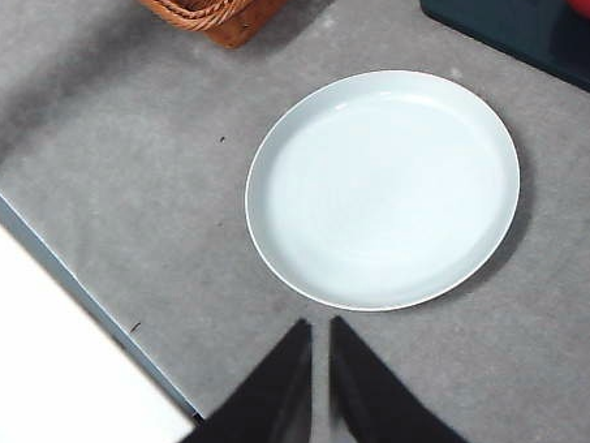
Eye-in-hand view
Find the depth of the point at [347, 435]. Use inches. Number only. 3.8
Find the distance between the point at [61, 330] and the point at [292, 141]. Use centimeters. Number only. 21.5
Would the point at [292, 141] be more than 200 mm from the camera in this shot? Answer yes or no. Yes.
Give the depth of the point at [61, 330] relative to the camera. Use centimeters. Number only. 43.5
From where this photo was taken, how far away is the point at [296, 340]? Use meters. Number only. 0.111
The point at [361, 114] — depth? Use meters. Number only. 0.438
